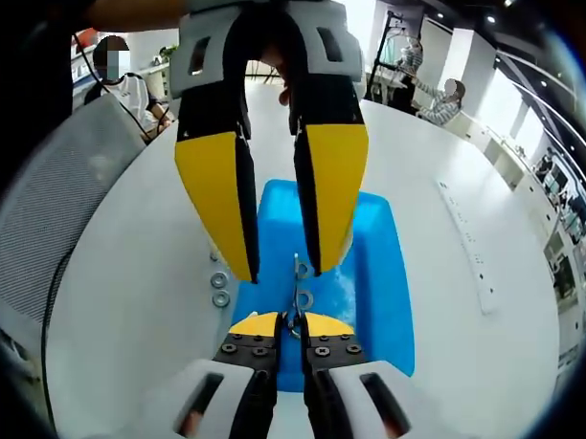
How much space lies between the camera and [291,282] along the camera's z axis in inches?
6.91

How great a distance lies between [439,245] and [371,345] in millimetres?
177

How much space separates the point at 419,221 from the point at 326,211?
0.255 metres

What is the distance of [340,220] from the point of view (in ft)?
0.201

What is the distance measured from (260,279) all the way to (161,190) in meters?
0.188

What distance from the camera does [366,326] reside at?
152 millimetres

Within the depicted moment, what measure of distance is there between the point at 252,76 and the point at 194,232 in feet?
14.100

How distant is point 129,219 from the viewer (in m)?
0.198

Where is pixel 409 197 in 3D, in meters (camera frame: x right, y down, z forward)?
(0.182, -0.035, 0.279)

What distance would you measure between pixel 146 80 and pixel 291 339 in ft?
11.633

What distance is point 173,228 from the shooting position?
200 millimetres

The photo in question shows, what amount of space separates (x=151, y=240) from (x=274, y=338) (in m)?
0.186

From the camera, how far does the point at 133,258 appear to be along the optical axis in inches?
6.59

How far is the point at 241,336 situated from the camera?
0.256 feet

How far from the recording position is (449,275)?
19.5cm

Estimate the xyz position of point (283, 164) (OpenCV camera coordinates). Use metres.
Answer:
(-0.013, -0.082, 0.291)

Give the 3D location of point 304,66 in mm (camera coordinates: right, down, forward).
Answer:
(4, -54, 56)

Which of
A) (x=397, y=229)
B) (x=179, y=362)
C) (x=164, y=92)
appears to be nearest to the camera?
(x=179, y=362)

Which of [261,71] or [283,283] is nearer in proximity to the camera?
[283,283]

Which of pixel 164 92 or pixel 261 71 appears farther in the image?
pixel 261 71

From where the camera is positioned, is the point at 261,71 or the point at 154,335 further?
the point at 261,71

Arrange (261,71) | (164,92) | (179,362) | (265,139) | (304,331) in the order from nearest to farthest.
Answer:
(304,331) → (179,362) → (265,139) → (164,92) → (261,71)

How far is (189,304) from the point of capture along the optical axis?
5.96 inches
